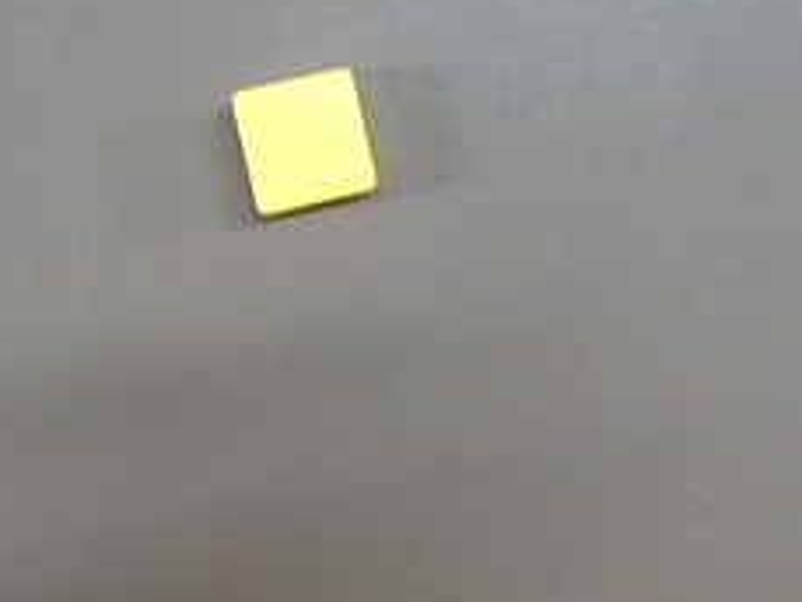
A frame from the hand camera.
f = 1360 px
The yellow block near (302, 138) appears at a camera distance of 55.4cm.
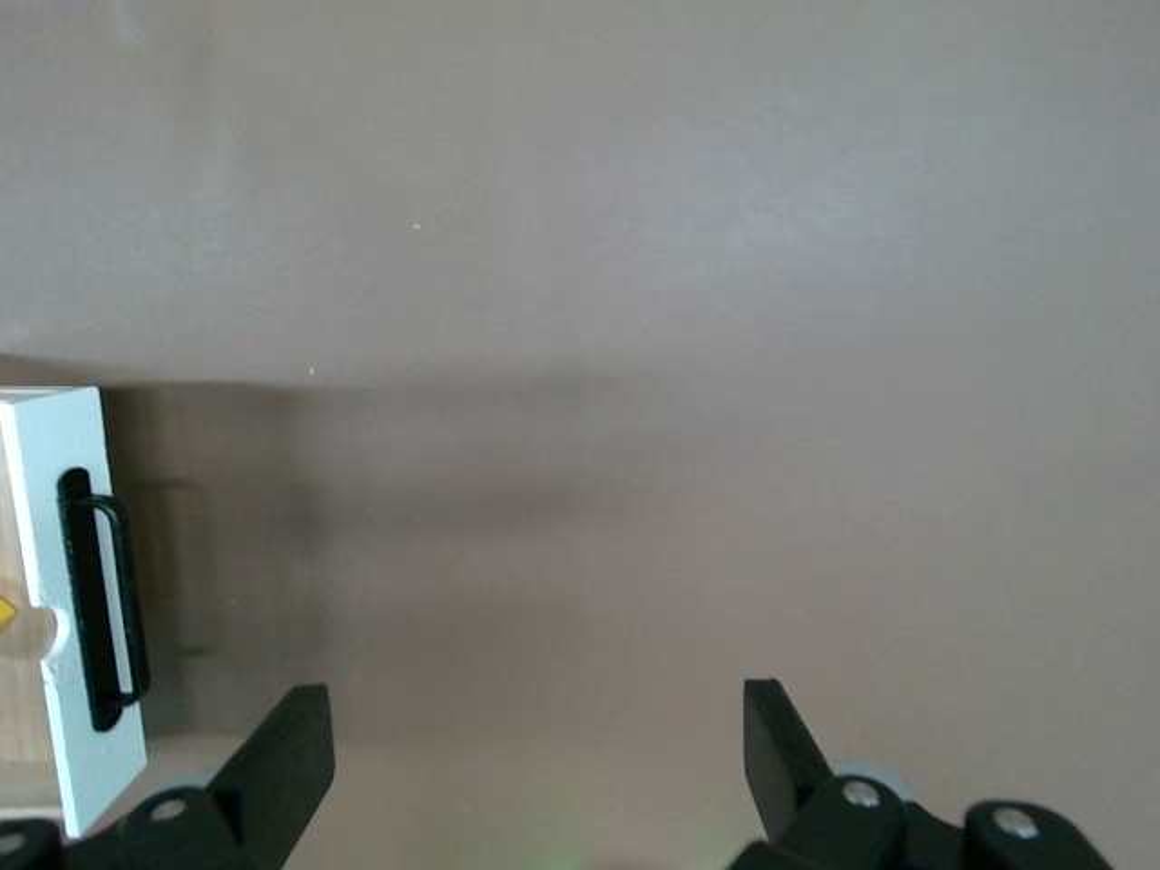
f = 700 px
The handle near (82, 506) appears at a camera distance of 48.7cm.
